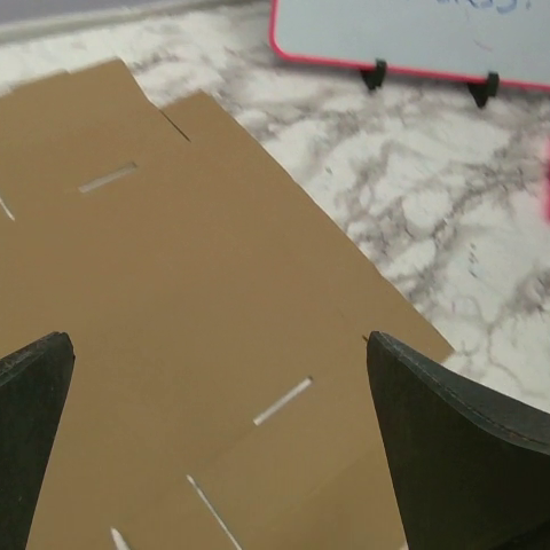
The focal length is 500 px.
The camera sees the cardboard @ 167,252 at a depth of 43.3 centimetres.
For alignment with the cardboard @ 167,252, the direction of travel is left.
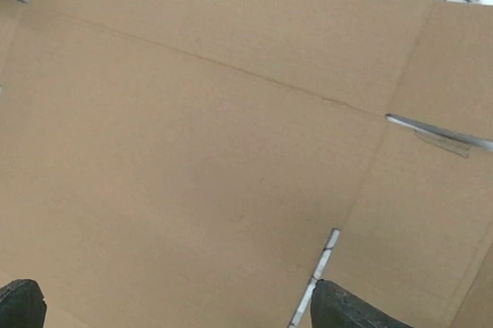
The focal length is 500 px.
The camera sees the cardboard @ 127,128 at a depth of 31.3 centimetres.
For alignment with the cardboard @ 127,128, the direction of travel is left.
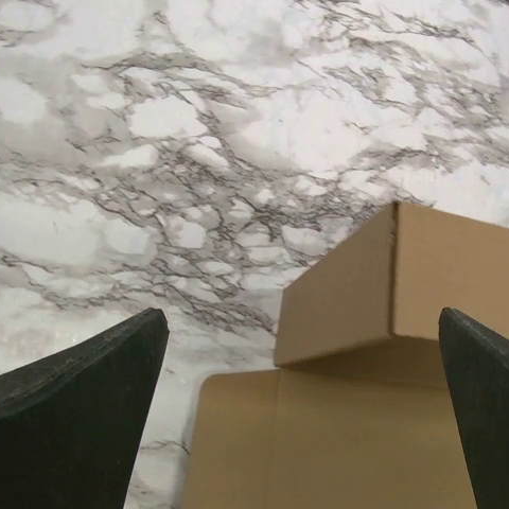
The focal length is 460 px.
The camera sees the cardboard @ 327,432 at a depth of 34.4 centimetres.
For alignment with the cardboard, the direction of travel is right.
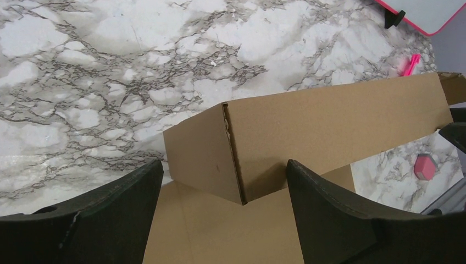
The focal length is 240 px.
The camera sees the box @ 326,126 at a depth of 16.3 centimetres.
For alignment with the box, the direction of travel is right.
